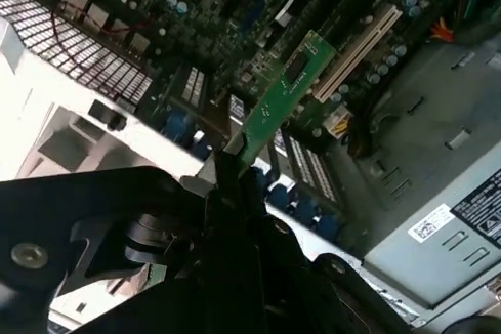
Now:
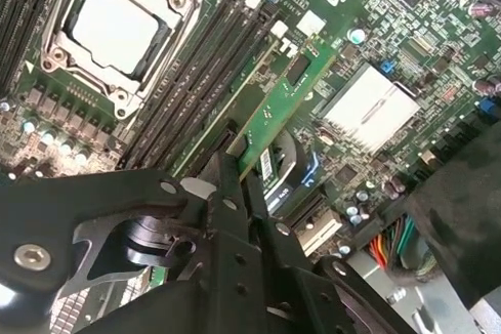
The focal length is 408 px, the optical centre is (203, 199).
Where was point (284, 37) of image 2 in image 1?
out of view
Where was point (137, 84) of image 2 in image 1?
out of view
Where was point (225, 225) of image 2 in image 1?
on the gripper
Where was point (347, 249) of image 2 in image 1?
[404, 49]
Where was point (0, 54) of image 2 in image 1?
out of view
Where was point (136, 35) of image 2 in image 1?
out of view
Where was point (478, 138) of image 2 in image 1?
out of view
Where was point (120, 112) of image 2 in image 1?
out of view
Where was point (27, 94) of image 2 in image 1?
out of view
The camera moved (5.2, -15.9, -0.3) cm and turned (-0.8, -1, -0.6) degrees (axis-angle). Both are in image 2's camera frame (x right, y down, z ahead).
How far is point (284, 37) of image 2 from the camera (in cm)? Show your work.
In image 1: out of view, so can't triangulate
Depth ~ 24.5 cm
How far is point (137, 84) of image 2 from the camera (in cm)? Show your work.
In image 1: out of view, so can't triangulate
Depth ~ 26.0 cm
